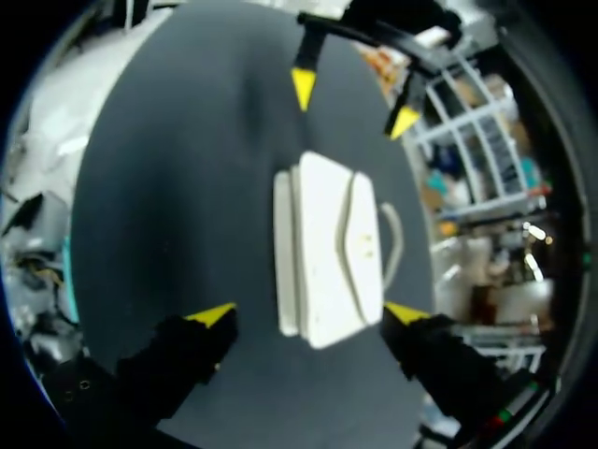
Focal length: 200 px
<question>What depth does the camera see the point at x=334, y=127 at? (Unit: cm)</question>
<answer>Looks like 32.8 centimeters.</answer>
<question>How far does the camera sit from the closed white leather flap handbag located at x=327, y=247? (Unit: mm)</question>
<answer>Roughly 198 millimeters from the viewpoint.</answer>
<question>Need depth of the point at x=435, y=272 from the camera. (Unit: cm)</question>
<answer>232.7 centimeters from the camera.</answer>
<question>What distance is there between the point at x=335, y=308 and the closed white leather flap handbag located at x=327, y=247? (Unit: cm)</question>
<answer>roughly 6.4 centimeters</answer>
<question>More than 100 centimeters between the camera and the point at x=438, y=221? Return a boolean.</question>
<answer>true</answer>
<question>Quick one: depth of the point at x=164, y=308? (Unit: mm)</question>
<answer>Maybe 149 millimeters.</answer>
